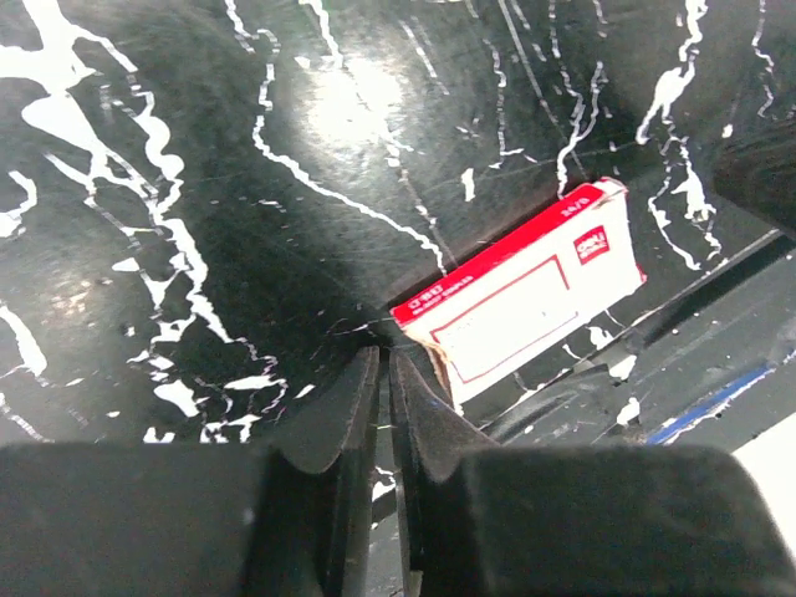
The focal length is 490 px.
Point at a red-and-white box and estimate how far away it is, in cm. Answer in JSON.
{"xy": [522, 297], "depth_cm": 14.1}
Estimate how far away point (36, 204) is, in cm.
10.2
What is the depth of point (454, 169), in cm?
12.7
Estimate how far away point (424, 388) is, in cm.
11.7
